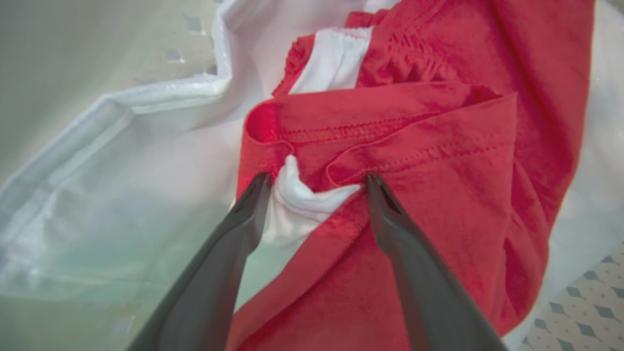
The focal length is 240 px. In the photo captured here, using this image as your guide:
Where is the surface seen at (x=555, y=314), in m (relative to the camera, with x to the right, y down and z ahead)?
(0.133, 0.080, 0.121)

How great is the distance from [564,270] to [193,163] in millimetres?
210

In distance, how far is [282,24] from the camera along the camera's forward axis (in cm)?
10.3

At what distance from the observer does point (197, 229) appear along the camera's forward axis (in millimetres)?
110

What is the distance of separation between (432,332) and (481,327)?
0.01 metres

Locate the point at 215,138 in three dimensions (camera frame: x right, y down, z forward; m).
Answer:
(-0.045, -0.014, 0.111)

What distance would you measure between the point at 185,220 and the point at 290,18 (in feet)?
0.33

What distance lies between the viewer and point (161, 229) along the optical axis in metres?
0.10

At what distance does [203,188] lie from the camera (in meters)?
0.11

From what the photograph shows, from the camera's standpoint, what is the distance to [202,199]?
0.11m

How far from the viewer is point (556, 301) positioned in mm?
124

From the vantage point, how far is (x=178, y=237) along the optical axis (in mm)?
104

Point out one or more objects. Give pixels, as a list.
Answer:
- clothing (438,195)

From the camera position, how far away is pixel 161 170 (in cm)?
10.0
